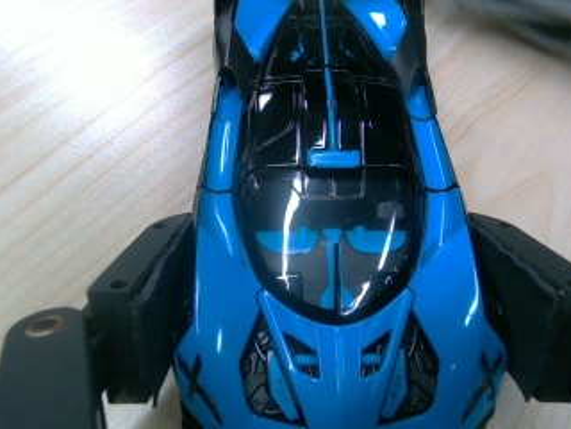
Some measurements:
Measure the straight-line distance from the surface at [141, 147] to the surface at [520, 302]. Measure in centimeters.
Estimated: 11.7 centimeters.

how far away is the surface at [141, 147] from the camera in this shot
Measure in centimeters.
Somewhere near 13.2 centimeters.

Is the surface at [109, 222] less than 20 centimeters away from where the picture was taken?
yes

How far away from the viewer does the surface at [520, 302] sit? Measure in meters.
About 0.070 meters from the camera.

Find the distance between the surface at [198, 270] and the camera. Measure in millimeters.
The depth is 75 millimeters.

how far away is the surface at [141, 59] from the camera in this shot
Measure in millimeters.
154 millimeters.

